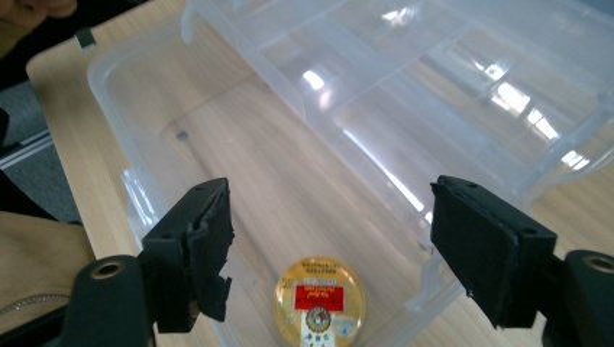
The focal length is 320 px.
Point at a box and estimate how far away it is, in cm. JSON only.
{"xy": [410, 90], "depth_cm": 34.8}
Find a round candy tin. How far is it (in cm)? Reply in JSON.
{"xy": [320, 301], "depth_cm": 23.1}
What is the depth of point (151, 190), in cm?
21.6
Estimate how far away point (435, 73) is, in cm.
36.1
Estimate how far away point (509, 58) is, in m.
0.359
